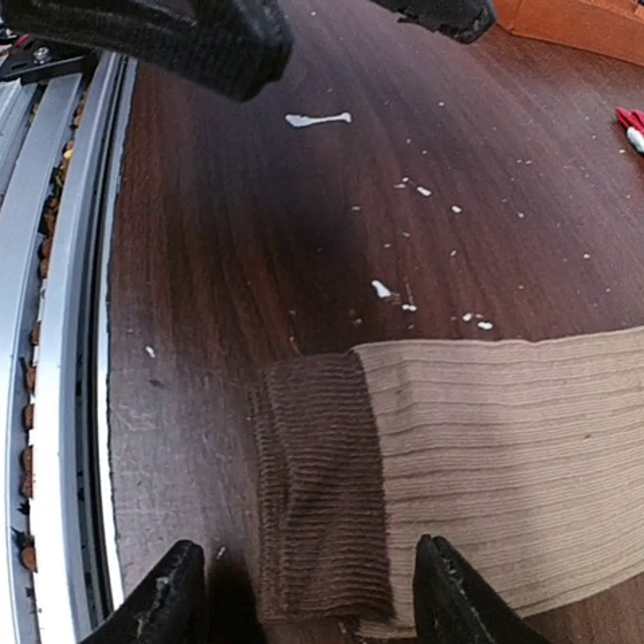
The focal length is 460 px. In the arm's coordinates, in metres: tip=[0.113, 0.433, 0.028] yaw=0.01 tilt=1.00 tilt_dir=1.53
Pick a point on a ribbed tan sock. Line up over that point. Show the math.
Ribbed tan sock: at (564, 459)
Spot straight below the gripper: (310, 564)
Error right in the picture ≈ 0.078 m
Error up in the picture ≈ 0.023 m
Picture right, in the arm's axes = (cos(yaw), sin(yaw)) = (cos(0.01), sin(0.01)) = (1.000, 0.010)
Picture up, in the arm's axes = (-sin(yaw), cos(yaw)) = (-0.010, 1.000)
Move = error right * picture right + error up * picture up = 0.078 * (1.000, 0.010) + 0.023 * (-0.010, 1.000) = (0.078, 0.024) m
Target = tip + move = (0.113, 0.433) + (0.078, 0.024) = (0.191, 0.457) m
Length of the move = sqrt(0.078^2 + 0.024^2) = 0.082 m
Lined up already (within 0.02 m)? 0.082 >= 0.02, so no
